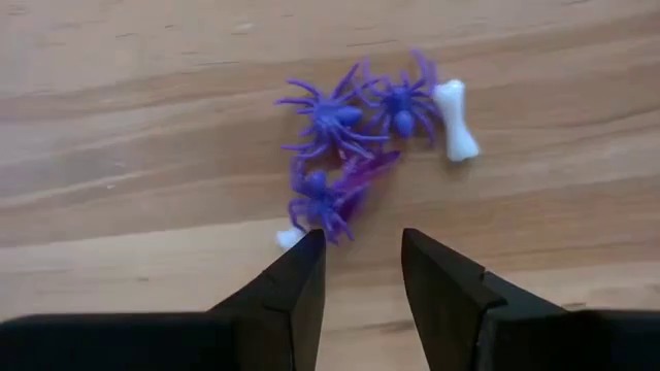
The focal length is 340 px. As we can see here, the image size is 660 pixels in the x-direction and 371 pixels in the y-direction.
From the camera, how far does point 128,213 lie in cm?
12.4

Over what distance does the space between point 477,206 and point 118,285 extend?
14.3 centimetres

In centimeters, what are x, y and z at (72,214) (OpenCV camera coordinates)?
(-10.0, 1.1, 12.5)

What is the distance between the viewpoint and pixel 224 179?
0.117 metres

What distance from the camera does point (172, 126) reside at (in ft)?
0.368

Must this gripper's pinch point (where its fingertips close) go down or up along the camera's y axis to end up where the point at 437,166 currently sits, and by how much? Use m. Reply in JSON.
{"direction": "up", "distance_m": 0.025}

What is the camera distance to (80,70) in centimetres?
10.8

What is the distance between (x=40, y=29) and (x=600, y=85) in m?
0.175

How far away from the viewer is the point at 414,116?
0.106 m

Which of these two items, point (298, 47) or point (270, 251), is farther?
point (270, 251)

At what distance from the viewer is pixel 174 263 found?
13.0cm

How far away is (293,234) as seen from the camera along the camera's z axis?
4.79 inches

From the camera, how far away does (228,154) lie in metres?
0.114

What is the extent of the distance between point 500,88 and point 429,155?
2.9cm

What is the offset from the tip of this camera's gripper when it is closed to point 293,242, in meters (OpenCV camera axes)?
(-0.026, 0.002, 0.013)

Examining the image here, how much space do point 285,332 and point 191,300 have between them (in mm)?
98

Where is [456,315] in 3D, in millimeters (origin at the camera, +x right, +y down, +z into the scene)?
(24, 27, 68)

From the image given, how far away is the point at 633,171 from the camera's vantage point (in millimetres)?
108

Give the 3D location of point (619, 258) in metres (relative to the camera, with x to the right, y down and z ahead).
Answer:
(0.102, 0.026, 0.119)

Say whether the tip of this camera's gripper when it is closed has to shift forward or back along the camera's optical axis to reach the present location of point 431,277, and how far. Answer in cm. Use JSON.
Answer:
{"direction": "back", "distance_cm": 3.0}

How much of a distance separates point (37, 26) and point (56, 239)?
7.7 centimetres

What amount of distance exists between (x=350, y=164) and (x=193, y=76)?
58 millimetres

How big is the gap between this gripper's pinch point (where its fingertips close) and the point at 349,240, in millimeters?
15

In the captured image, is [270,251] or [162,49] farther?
[270,251]

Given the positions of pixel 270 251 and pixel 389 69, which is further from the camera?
pixel 270 251
